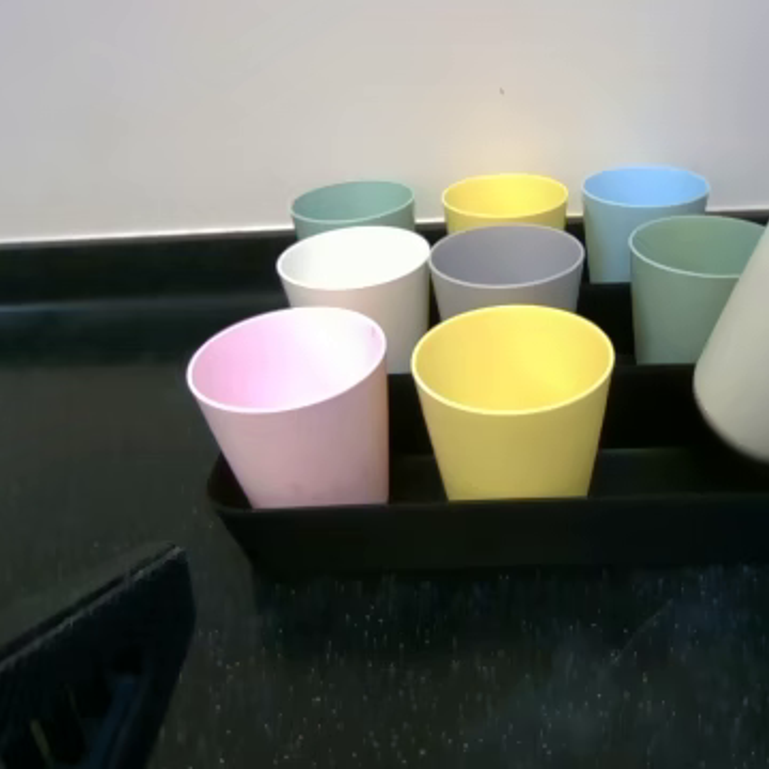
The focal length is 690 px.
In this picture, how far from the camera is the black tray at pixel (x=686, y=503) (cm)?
about 25.4 cm

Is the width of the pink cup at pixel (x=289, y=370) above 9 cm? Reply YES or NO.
NO

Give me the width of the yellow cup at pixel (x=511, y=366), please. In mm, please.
about 65 mm

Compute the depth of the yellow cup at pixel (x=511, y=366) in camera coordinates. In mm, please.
about 292 mm

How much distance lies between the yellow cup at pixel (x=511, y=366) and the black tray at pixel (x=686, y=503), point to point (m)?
about 0.089 m

